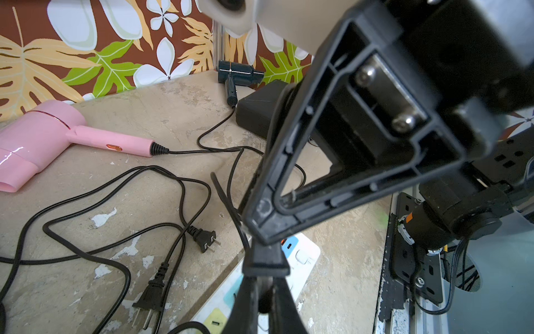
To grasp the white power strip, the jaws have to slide right.
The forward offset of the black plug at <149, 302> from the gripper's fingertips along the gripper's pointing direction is 5.5 cm.
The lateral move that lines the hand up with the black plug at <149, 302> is 12.6 cm left.
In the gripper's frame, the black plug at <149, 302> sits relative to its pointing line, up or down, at 12.9 cm down.
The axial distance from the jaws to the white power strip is 11.9 cm.
